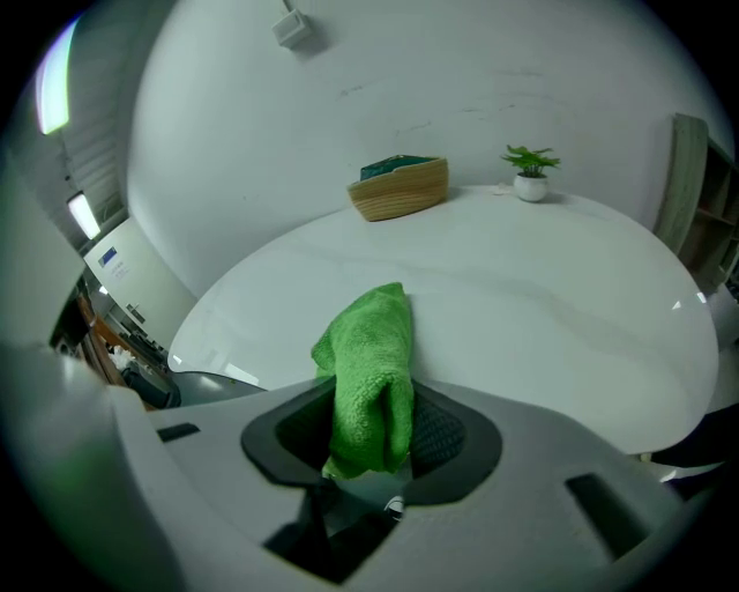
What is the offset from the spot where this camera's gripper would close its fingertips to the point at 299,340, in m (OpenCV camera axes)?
(-0.073, 0.003, 0.076)

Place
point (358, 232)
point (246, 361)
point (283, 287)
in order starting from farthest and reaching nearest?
point (358, 232)
point (283, 287)
point (246, 361)

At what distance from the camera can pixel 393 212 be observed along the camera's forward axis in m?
0.334

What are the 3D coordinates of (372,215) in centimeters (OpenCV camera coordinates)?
(0.3, -16.2, 35.9)

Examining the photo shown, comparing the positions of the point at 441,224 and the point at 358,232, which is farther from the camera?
the point at 358,232

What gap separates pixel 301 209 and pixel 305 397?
675 mm

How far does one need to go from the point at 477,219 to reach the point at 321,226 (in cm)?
42.2

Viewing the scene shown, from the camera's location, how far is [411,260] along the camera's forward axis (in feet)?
0.715

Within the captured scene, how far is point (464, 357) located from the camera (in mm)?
112

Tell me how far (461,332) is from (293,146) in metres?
0.661

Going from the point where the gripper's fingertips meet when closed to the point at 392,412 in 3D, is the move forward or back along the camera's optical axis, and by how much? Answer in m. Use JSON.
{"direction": "back", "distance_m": 0.020}

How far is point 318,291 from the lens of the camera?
0.241 meters

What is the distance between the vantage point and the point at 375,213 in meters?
0.351

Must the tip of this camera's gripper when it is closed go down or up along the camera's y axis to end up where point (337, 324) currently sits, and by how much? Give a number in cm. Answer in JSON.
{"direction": "up", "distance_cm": 2.6}

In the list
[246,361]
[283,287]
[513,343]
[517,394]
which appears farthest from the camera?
[283,287]

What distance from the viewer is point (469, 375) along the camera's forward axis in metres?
0.103

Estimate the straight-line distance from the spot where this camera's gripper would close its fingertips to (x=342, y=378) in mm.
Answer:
14

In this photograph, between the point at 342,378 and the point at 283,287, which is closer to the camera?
the point at 342,378

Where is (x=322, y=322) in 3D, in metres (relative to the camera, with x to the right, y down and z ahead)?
(-0.055, 0.036, 0.192)

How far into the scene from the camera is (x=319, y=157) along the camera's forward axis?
0.448m

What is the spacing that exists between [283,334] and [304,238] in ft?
1.142

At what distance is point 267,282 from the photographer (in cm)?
34.1

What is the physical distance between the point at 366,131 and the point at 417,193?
0.871 ft

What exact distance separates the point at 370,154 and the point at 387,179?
21.0cm

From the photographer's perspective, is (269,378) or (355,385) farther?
(269,378)

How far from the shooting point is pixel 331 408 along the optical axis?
90 mm

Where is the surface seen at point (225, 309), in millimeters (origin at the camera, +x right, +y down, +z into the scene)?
(-344, 44, 340)
